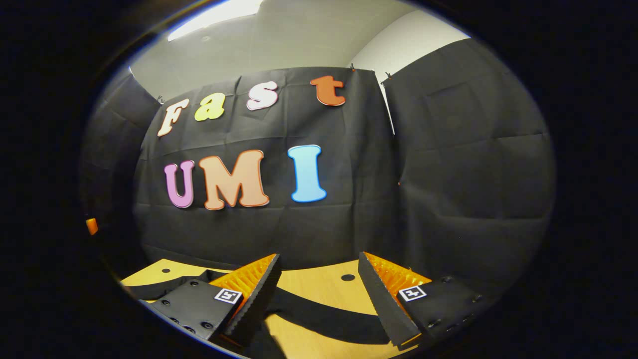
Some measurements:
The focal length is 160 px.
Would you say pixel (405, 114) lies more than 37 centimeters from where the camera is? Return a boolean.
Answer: true
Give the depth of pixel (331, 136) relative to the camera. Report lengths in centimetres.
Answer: The depth is 78.1 centimeters.
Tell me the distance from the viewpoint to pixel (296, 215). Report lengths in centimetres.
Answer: Estimated at 73.9 centimeters.
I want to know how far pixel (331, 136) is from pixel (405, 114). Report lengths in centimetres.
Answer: I'd say 57.1 centimeters.
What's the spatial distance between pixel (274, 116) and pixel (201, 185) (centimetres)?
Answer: Close to 56.7 centimeters.
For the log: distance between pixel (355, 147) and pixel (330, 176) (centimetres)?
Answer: 21.8 centimeters or so.
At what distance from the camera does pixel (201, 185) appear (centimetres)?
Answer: Somewhere near 71.4 centimeters.
